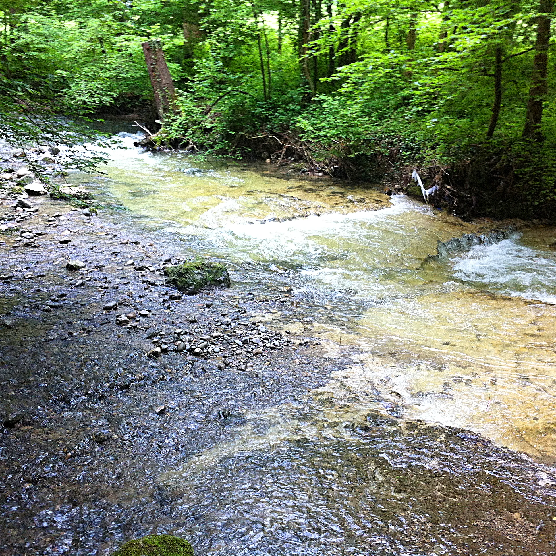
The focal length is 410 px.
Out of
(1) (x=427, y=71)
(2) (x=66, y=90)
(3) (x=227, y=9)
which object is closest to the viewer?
(2) (x=66, y=90)

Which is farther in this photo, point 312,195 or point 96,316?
point 312,195

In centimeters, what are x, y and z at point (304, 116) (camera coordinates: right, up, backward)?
(86, 531, -1330)

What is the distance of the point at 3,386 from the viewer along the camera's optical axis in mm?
3533

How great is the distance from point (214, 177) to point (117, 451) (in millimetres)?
9750

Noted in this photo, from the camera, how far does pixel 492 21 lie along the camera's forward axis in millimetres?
7324

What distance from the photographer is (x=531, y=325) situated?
5102mm

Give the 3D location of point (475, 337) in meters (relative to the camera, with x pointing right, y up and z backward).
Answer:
(2.37, -0.71, -4.88)

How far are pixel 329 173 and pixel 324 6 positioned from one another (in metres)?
8.57

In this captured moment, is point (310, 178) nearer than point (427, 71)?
No

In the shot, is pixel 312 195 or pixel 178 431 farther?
pixel 312 195

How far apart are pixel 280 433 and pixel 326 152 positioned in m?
10.4

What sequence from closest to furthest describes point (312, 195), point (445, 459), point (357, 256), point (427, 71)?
point (445, 459) < point (357, 256) < point (427, 71) < point (312, 195)

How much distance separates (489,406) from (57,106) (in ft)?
17.0

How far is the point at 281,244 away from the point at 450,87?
16.7 feet

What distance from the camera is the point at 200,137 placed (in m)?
13.9

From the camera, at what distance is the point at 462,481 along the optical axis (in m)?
2.83

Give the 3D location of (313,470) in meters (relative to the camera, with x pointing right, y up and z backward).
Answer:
(0.26, -1.39, -2.93)

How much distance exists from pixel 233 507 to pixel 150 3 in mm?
16479

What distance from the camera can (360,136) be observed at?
11.6 m

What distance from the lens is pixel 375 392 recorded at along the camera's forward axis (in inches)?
152

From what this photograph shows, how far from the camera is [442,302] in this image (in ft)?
19.2

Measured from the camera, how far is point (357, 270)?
22.8 feet
